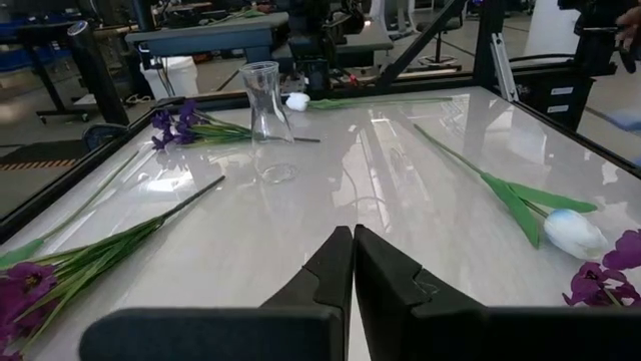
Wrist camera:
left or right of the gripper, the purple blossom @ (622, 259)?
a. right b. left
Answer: a.
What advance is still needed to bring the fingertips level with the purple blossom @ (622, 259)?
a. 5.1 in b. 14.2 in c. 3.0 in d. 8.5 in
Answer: c.
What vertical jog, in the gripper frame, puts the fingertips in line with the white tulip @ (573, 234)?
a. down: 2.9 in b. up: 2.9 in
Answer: a.
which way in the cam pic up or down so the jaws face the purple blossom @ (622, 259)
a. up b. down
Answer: b.
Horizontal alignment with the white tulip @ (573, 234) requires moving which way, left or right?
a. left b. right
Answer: b.
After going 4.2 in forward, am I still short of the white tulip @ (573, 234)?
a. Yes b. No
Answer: a.
